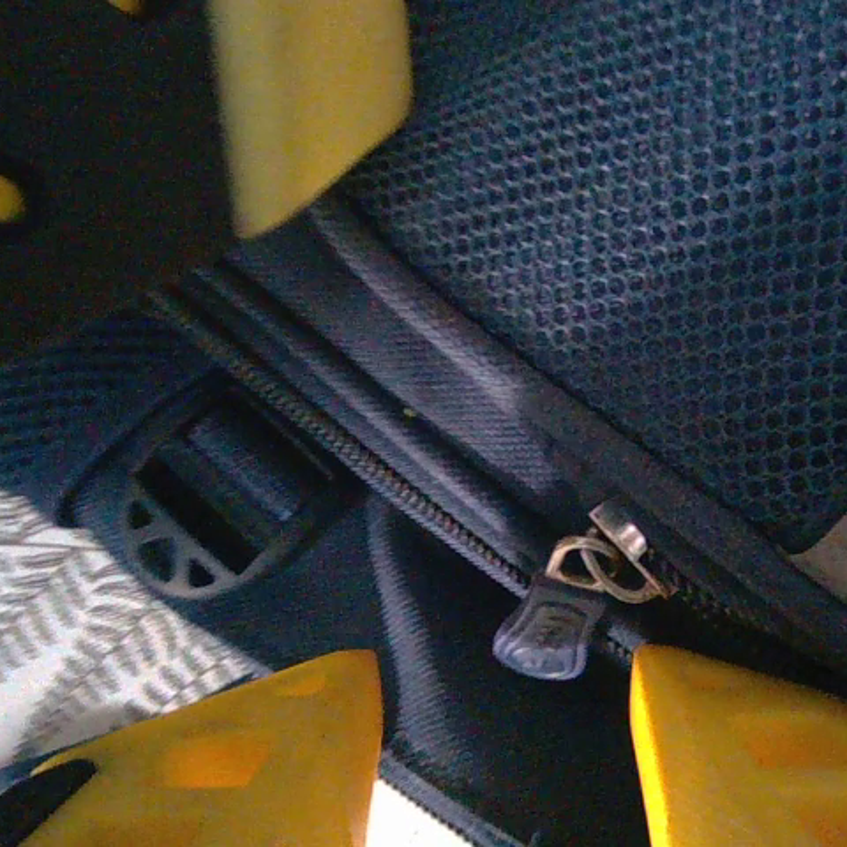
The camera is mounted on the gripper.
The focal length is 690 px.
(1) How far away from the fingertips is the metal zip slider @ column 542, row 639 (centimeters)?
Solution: 1.1 centimeters
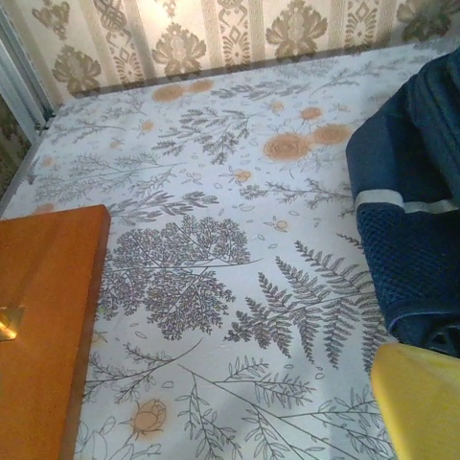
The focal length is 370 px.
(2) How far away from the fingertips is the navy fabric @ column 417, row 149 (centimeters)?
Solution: 23.7 centimeters
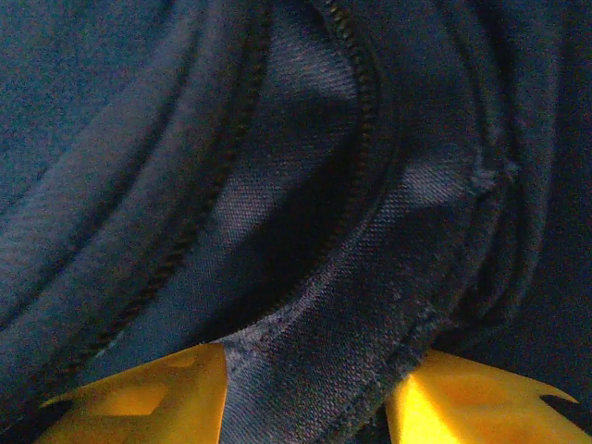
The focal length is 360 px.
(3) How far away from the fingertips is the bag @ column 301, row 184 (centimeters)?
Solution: 4.5 centimeters
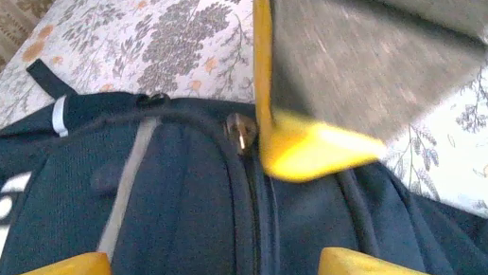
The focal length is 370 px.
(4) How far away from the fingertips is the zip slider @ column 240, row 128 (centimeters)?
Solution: 5.6 centimeters
